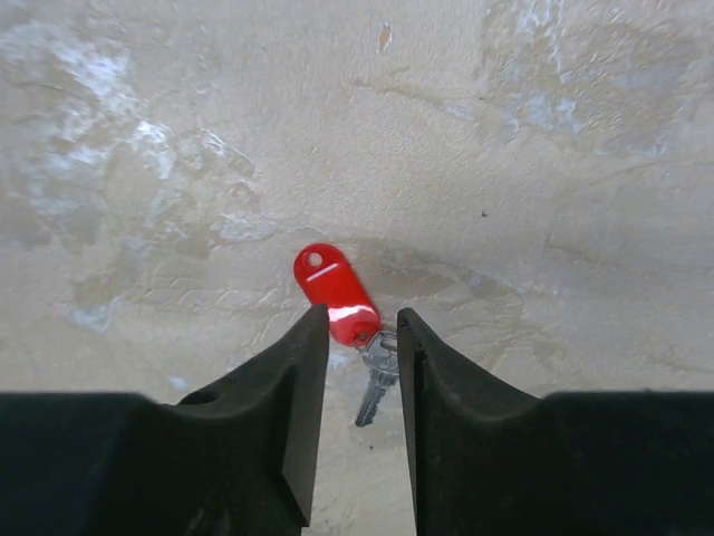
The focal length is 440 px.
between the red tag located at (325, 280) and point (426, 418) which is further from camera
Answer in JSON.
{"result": "red tag located at (325, 280)"}
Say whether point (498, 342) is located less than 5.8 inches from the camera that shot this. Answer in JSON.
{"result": false}
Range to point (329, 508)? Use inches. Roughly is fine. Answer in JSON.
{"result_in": 9}
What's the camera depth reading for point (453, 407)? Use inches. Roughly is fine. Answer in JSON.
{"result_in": 3}
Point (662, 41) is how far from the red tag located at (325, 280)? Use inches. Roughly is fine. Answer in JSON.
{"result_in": 6}
